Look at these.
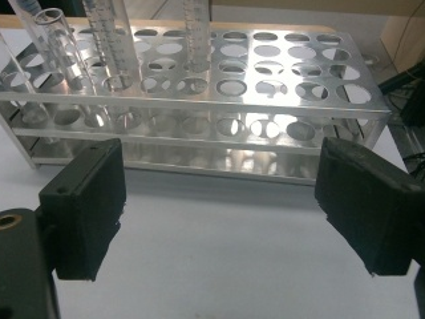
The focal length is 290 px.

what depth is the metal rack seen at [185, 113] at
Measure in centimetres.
17.4

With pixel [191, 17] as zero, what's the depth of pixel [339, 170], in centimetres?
-9.3

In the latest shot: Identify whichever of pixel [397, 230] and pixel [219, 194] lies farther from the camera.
pixel [219, 194]

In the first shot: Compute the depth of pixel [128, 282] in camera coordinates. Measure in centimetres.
16.5

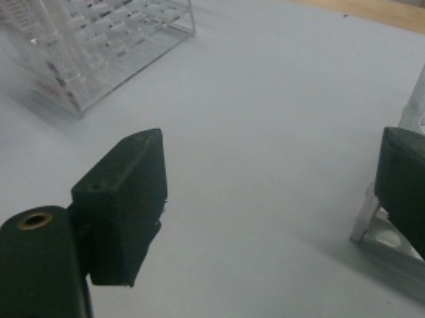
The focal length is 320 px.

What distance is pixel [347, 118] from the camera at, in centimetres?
25.0

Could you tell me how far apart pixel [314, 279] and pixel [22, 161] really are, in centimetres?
23.2

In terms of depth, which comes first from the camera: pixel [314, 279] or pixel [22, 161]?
pixel [314, 279]

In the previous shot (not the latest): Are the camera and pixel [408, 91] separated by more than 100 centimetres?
Yes

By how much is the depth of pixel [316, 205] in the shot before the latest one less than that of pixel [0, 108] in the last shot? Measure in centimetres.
10.8

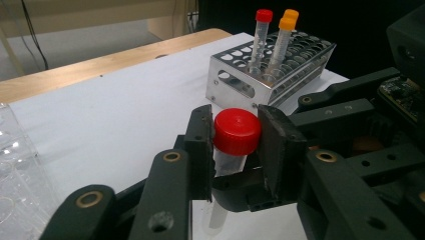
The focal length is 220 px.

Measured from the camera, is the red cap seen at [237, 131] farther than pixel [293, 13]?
No

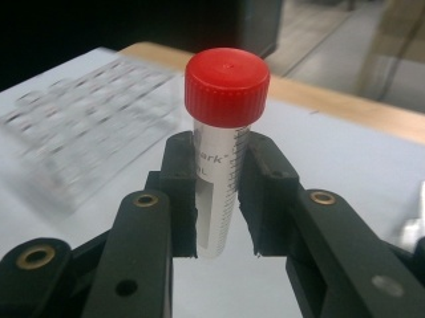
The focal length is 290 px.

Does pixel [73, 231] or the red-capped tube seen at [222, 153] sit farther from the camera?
pixel [73, 231]

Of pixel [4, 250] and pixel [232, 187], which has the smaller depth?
pixel [232, 187]

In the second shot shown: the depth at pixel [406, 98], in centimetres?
25.5

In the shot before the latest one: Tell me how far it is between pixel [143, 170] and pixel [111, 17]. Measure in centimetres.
147.4

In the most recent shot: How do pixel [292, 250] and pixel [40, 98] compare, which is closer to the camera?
pixel [292, 250]

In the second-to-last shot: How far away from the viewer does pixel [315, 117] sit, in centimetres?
11.7

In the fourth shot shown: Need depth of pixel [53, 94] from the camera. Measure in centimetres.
27.0

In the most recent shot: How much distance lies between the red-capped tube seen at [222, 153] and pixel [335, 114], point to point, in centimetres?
36.6

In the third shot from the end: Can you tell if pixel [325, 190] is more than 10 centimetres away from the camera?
Yes

